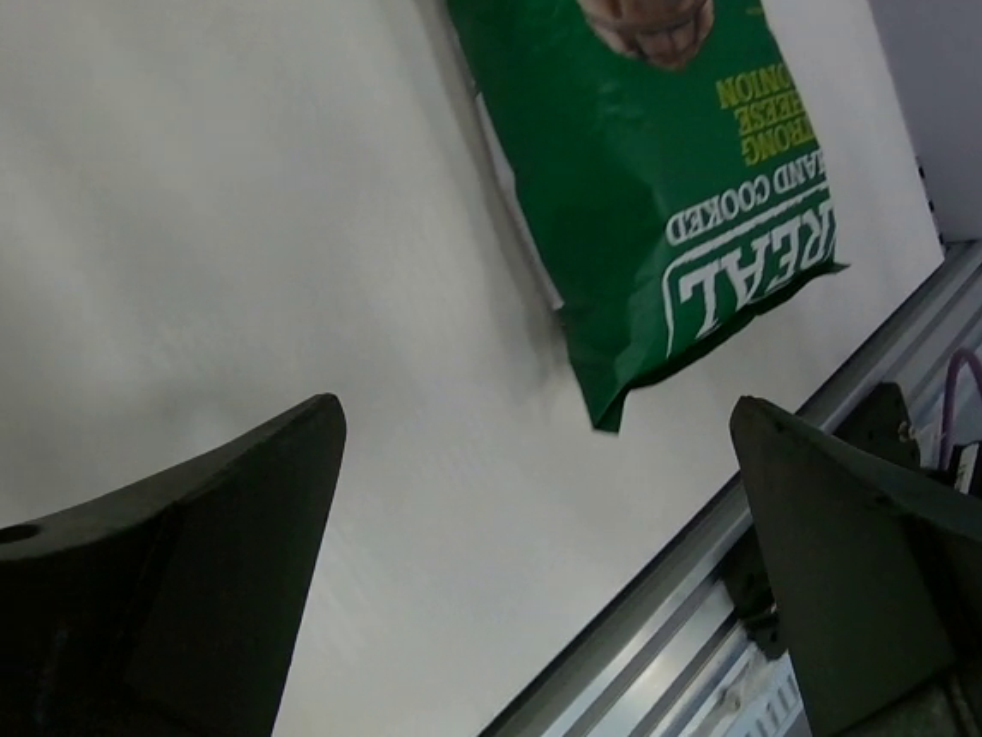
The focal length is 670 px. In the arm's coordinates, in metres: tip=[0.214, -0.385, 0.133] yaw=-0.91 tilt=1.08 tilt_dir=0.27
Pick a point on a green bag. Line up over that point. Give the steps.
Green bag: pixel (653, 127)
Spot straight below the gripper: (354, 406)
Gap right in the picture: about 0.090 m
Gap up in the picture: about 0.107 m
Picture right, in the arm's axes = (cos(yaw), sin(yaw)) = (cos(-0.91), sin(-0.91)) = (0.614, -0.790)
Picture up, in the arm's axes = (-sin(yaw), cos(yaw)) = (0.790, 0.614)
Move = gap right * picture right + gap up * picture up = 0.090 * (0.614, -0.790) + 0.107 * (0.790, 0.614) = (0.140, -0.005) m
Goal = tip + move = (0.214, -0.385) + (0.140, -0.005) = (0.354, -0.390) m
Distance to move = sqrt(0.140^2 + (-0.005)^2) = 0.140 m
Lined up to begin with (within 0.02 m)? 0.140 >= 0.02, so no
